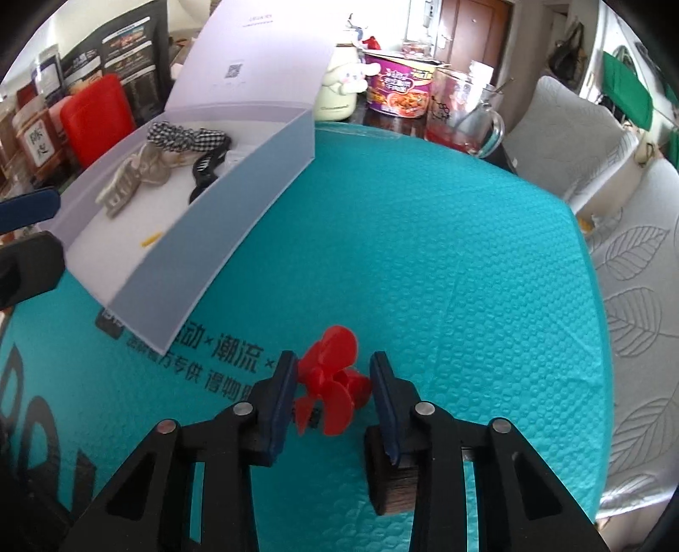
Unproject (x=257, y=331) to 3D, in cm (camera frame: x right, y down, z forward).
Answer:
(-4.3, 2.4, 14.3)

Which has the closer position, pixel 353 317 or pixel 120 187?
pixel 353 317

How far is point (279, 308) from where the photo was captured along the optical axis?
151 millimetres

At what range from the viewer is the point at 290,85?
188 millimetres

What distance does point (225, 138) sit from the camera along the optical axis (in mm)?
234

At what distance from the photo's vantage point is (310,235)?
0.18 meters

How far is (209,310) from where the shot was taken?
15.0 centimetres

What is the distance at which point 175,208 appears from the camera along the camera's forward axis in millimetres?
197

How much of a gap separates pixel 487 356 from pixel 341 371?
9.3 centimetres

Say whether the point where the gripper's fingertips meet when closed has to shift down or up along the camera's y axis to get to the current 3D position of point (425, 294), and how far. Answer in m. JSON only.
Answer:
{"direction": "up", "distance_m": 0.034}

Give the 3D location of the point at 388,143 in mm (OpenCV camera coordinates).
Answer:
(61, -161, 251)

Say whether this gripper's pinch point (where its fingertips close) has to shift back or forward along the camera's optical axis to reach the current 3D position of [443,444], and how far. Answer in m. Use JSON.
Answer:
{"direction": "back", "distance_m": 0.072}

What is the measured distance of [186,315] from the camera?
14.4 centimetres

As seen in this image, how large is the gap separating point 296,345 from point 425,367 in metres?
0.07

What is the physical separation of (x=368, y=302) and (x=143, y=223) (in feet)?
0.69

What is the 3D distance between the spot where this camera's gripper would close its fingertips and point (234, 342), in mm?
58

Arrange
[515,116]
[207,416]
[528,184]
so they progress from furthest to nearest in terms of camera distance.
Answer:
1. [515,116]
2. [528,184]
3. [207,416]

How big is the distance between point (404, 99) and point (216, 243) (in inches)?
14.08

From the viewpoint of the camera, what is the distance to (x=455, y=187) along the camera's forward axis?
21.1 centimetres

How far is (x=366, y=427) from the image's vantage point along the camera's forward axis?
0.382 feet

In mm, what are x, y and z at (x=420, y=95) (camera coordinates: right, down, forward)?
(136, -300, 307)

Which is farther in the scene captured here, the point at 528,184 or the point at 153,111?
the point at 153,111

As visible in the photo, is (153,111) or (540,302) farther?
(153,111)

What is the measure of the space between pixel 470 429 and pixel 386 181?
0.20 metres

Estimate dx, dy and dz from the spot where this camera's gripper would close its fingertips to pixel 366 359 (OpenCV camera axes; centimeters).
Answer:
(1.6, 0.1, 0.6)

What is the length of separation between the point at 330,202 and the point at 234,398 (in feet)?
0.51

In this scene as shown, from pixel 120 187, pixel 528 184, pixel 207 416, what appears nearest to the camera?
pixel 207 416
